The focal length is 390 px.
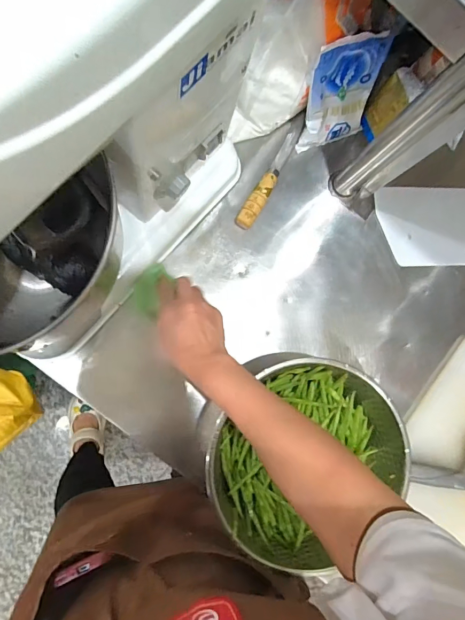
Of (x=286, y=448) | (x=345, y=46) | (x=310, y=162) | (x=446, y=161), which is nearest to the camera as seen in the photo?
(x=286, y=448)

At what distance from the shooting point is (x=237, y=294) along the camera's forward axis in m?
0.569

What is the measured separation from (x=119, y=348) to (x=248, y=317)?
0.605 feet

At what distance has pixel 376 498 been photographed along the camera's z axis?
0.309 meters

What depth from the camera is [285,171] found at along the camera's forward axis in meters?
0.581

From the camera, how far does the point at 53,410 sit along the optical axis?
4.089 ft

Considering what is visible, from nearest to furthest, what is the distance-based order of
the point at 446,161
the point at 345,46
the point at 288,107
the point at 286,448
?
the point at 286,448 < the point at 345,46 < the point at 288,107 < the point at 446,161

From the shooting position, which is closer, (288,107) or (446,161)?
(288,107)

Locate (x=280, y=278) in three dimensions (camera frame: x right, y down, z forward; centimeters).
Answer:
(7.2, -4.7, 58.3)

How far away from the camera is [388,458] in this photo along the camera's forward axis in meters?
0.520

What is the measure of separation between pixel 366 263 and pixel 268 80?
293 millimetres

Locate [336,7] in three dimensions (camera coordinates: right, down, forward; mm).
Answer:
(120, -347, 450)

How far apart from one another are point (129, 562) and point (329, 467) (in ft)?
0.806

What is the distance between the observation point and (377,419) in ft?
1.740

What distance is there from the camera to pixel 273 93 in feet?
1.697

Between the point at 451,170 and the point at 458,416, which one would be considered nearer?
the point at 458,416

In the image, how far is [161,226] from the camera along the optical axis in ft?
1.673

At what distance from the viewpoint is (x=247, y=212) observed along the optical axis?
548 millimetres

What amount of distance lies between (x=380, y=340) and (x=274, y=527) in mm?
306

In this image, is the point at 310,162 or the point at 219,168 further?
the point at 310,162

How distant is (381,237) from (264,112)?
0.256 m

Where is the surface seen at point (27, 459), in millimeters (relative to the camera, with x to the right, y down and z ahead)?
(-645, 470, 1232)

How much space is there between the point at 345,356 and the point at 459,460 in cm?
23.9
